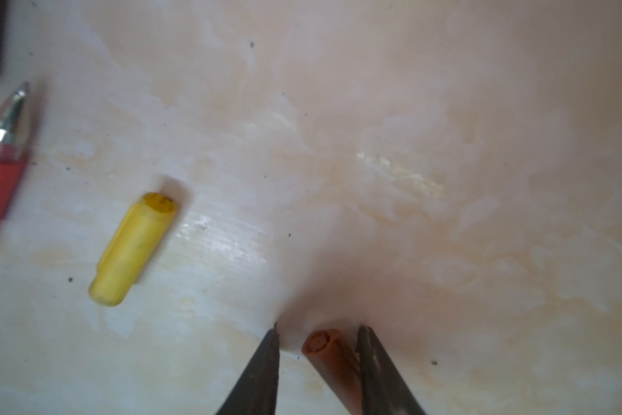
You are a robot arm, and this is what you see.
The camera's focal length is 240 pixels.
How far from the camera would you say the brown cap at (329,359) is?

8.6 centimeters

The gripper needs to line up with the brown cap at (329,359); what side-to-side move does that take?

0.5 centimeters to the right

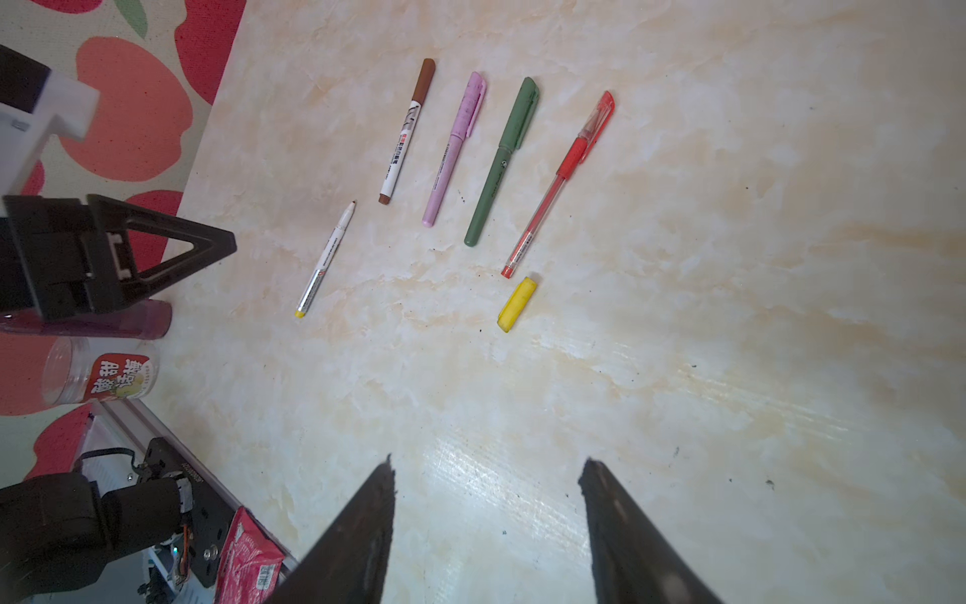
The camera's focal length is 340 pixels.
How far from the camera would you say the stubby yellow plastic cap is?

25.5 centimeters

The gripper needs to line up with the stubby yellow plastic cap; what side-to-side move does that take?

2.4 centimeters to the right

